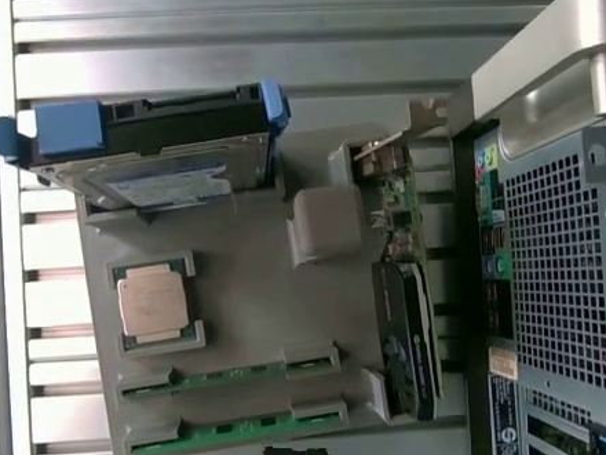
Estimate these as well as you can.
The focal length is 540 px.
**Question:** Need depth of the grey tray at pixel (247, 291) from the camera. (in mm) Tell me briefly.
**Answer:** Somewhere near 368 mm.

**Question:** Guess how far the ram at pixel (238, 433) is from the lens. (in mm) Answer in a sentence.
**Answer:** It's about 340 mm away.

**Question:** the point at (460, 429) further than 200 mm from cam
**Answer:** yes

